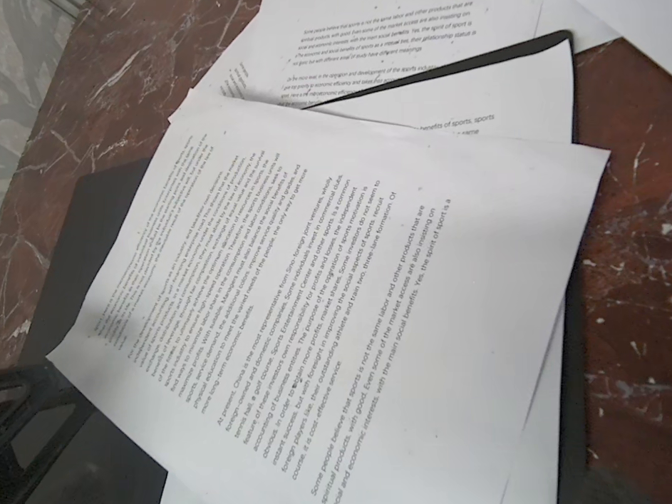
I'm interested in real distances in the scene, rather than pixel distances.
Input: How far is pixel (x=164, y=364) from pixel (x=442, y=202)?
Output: 21.0 cm
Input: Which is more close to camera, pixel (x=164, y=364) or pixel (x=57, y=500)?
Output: Pixel (x=57, y=500)
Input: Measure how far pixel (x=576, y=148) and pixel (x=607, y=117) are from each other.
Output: 1.8 cm
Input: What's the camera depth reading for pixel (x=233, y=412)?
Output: 28.1 cm
